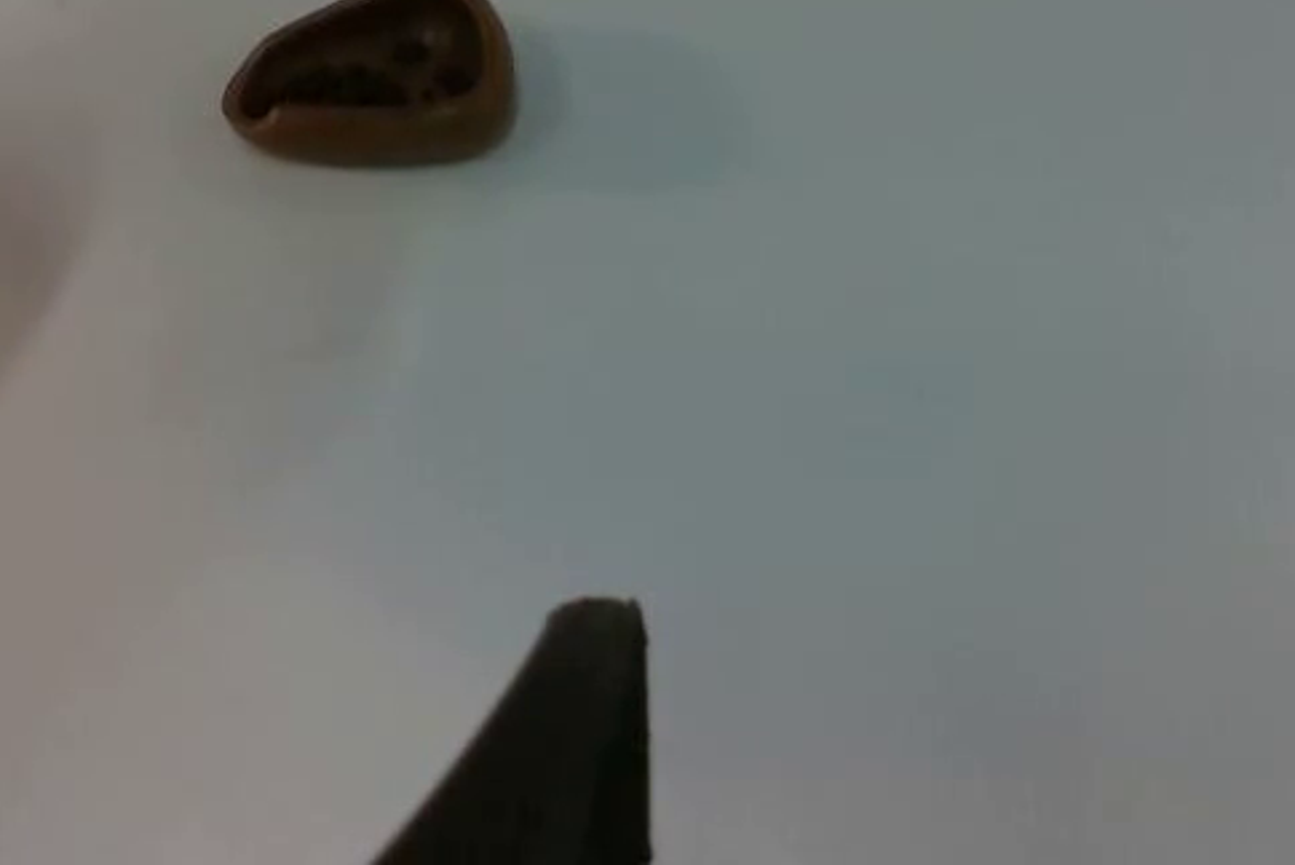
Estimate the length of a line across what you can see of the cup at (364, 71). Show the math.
True size ≈ 9.0 cm
Endpoints: (232, 77), (516, 66)
Apparent size = √((516 - 232)² + (77 - 66)²) = 284 px
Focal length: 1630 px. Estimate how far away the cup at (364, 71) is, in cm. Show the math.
Distance = focal length × true size / apparent size = 1630 × 9.0 / 284 = 51.7 cm
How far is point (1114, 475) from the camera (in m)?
0.449
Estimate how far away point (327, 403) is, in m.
0.476
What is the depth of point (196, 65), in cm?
57.1
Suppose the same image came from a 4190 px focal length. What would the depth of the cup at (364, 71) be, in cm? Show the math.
Distance = focal length × true size / apparent size = 4190 × 9.0 / 284 = 132.8 cm
